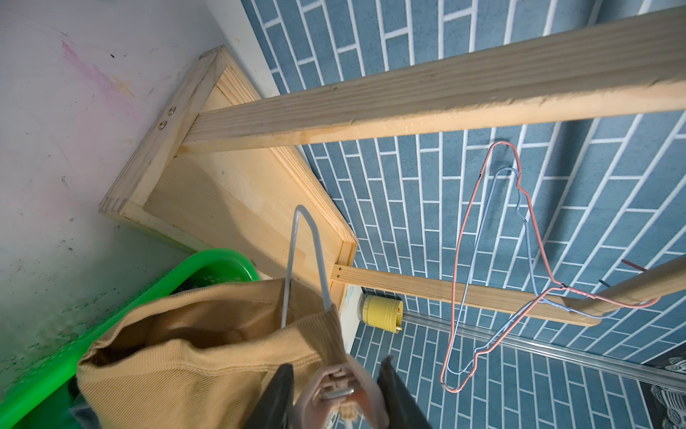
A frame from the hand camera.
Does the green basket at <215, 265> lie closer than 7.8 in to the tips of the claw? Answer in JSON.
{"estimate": false}
